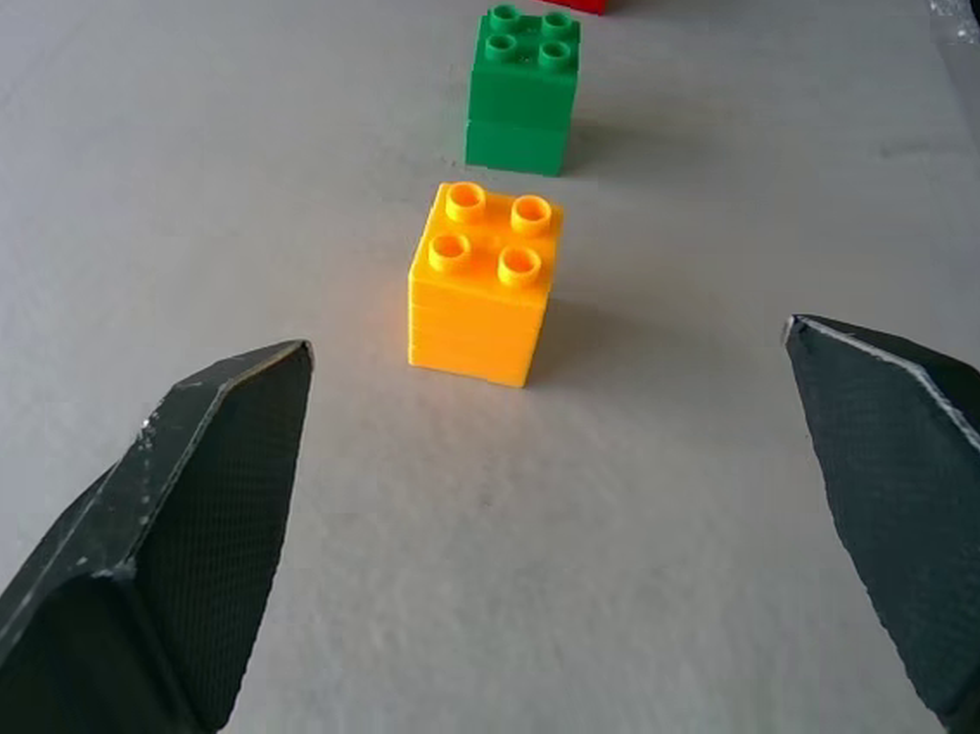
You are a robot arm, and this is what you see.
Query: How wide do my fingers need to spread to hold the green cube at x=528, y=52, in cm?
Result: 2.9 centimeters
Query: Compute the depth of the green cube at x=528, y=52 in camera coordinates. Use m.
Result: 0.197 meters
